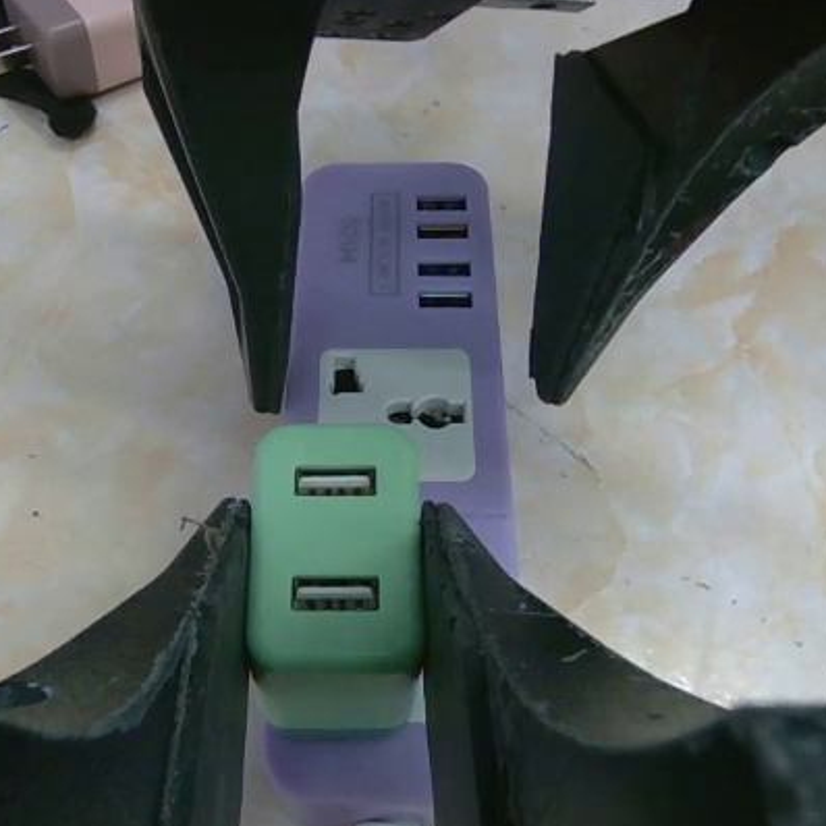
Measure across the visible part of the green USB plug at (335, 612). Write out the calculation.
Actual size: about 4.7 cm
Edge pixels: (335, 426), (335, 731)
Apparent size = 731 - 426 = 305 px
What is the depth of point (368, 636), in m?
0.124
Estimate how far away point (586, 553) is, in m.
0.210
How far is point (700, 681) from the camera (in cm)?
19.4
